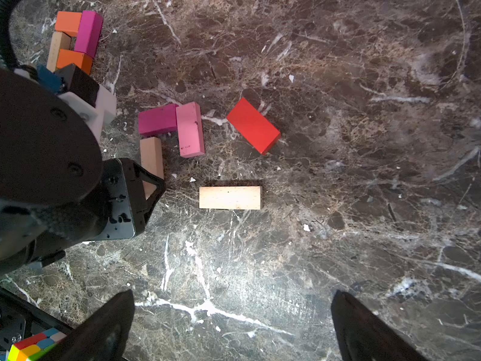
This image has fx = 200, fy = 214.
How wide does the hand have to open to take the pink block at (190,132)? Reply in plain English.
Best guess: 1.3 inches.
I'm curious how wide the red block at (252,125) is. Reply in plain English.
1.2 inches or so.
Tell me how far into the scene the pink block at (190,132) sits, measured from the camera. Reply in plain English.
Approximately 10.0 inches.
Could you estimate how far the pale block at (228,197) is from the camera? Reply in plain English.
Its depth is about 9.3 inches.
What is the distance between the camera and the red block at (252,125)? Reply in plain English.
It's about 9.0 inches away.
